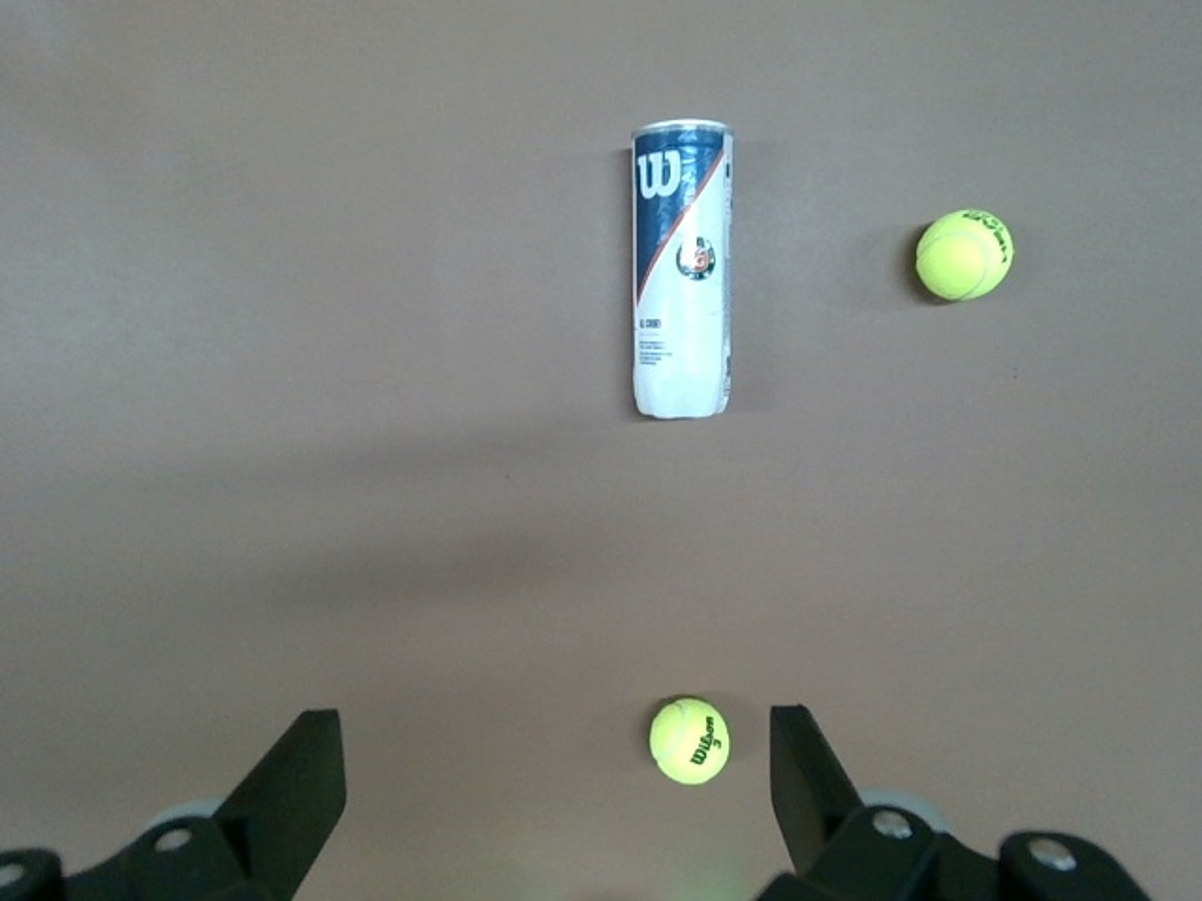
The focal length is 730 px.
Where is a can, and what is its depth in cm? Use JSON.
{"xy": [682, 158], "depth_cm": 50.6}
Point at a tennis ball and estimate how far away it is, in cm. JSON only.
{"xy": [966, 248], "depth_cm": 52.9}
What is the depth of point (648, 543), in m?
0.629
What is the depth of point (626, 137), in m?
0.571
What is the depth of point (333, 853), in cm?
68.5
